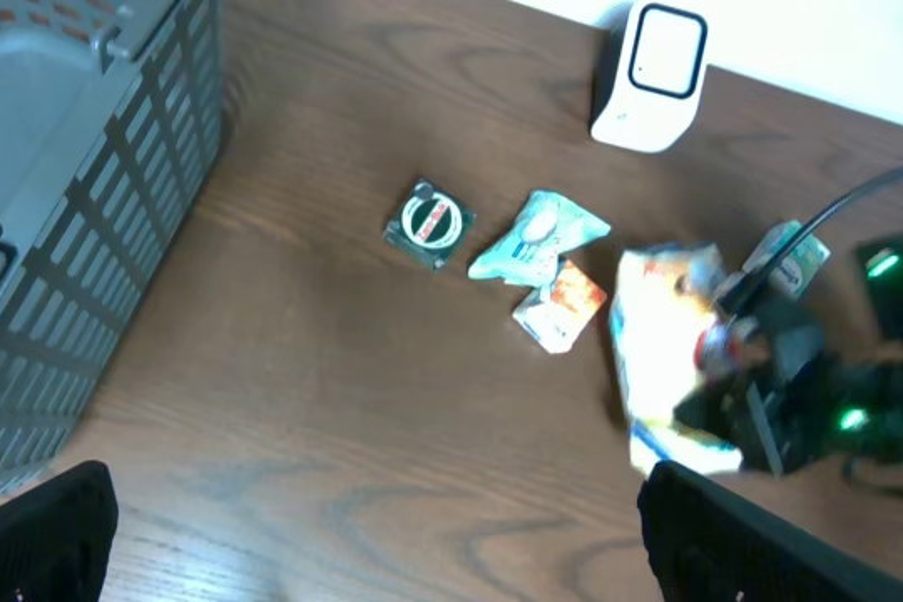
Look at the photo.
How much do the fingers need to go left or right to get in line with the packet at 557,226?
Right by 16.8 cm

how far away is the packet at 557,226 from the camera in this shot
49.4 cm

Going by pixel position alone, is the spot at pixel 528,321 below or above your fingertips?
Above

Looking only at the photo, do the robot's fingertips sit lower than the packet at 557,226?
Yes

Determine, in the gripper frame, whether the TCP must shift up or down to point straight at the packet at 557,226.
Down

